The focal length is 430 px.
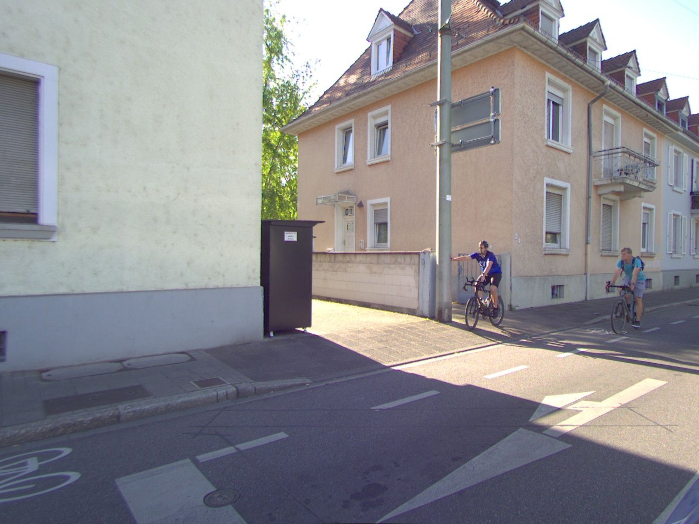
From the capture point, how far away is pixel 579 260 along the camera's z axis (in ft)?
47.2

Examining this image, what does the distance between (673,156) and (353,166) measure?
51.5 feet

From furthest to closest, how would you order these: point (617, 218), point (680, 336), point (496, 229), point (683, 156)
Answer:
point (683, 156) > point (617, 218) > point (496, 229) > point (680, 336)

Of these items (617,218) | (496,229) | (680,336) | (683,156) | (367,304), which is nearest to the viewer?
(680,336)

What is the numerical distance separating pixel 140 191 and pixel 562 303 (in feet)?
39.0

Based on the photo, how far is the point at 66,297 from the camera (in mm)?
5637

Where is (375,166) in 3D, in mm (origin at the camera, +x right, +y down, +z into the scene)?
(992, -3520, 16550)

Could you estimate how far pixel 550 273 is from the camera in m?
13.2

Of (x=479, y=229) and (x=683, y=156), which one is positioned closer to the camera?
(x=479, y=229)

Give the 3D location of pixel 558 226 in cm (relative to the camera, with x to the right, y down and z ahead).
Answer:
(687, -113, 1390)

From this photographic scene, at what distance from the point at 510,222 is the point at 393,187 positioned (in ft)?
16.3

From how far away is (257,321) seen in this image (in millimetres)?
7221

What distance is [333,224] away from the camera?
61.7 feet

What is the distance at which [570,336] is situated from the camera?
8412mm

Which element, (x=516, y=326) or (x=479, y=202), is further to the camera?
(x=479, y=202)

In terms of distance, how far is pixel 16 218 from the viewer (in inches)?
217

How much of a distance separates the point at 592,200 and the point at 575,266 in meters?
2.41

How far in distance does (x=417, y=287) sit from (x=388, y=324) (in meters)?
1.69

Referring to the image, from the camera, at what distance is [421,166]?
14636 mm

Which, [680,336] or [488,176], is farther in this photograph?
[488,176]

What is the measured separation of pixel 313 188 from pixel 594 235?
1176 cm

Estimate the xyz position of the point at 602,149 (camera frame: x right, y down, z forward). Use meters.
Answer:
(9.18, -3.91, 15.28)

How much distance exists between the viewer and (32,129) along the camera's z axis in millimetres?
5554
